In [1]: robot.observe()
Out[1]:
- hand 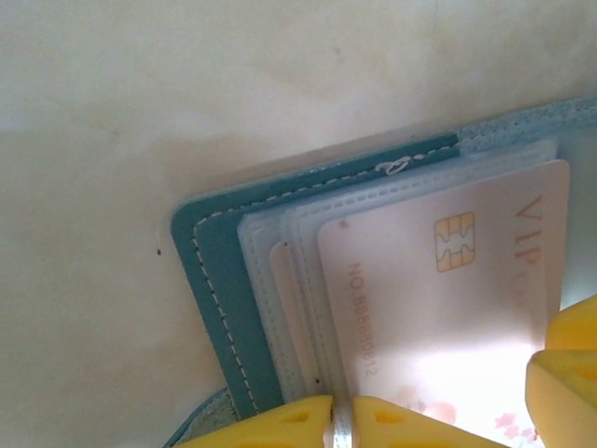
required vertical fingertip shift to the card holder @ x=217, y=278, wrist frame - 4 cm up
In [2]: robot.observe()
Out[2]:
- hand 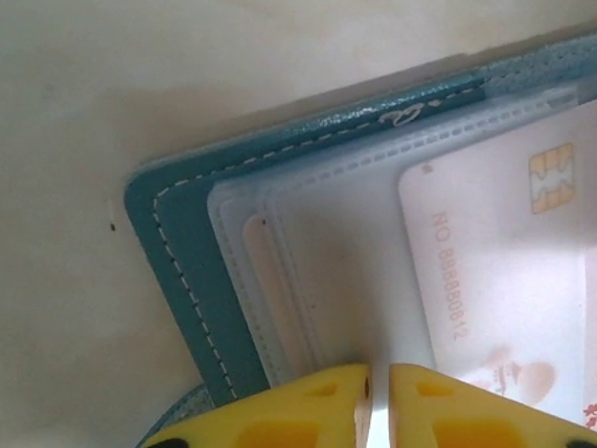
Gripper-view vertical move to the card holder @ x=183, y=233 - up
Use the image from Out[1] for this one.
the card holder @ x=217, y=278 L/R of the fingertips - left
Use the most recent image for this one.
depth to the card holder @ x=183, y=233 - 7 cm
